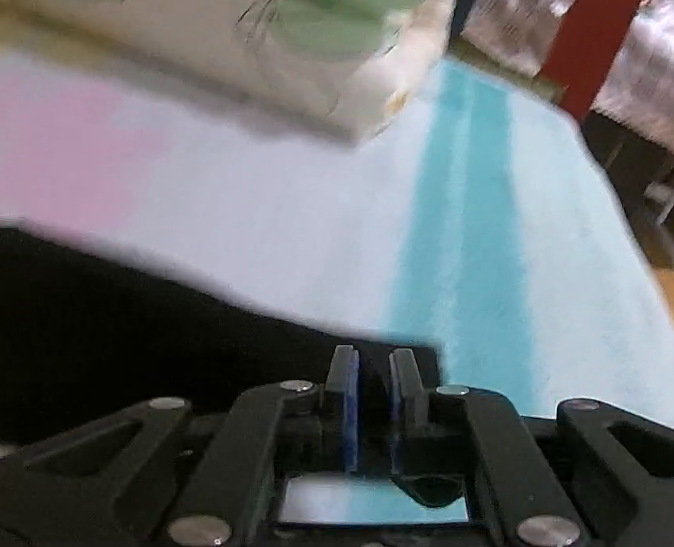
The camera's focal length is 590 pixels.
<question>Guess how far the pants at (4, 324) is from the lens.
A: 431 mm
B: 261 mm
C: 158 mm</question>
<answer>B</answer>
<question>Guess how far the surface at (576, 64) is from the lens.
A: 914 mm
B: 200 mm
C: 427 mm
D: 93 mm</question>
<answer>A</answer>
<question>What's the distance to the surface at (356, 86) from the camera position?
A: 533 mm
B: 2307 mm
C: 1109 mm</question>
<answer>A</answer>
<question>camera to the surface at (178, 211) distance pls
A: 821 mm
B: 389 mm</question>
<answer>B</answer>
